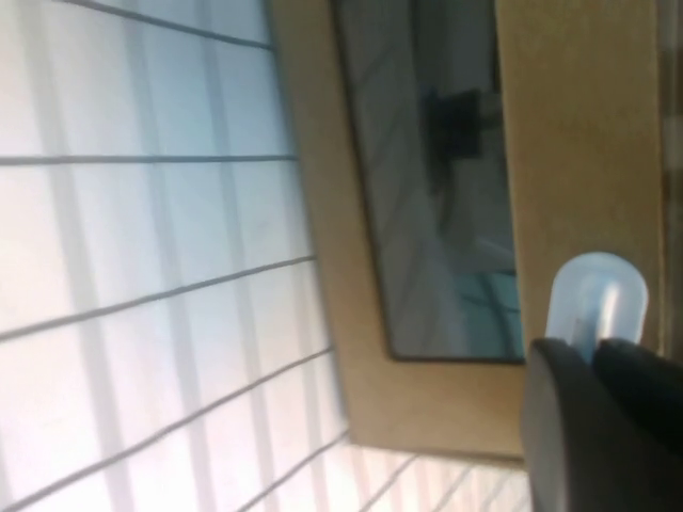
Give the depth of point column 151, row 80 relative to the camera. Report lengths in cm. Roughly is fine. 23
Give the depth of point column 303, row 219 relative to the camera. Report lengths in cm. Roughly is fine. 31
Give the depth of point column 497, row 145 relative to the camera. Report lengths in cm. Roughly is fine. 26
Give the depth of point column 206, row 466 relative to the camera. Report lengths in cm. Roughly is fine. 25
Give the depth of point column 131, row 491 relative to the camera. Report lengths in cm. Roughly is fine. 22
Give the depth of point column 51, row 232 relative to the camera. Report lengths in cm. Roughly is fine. 20
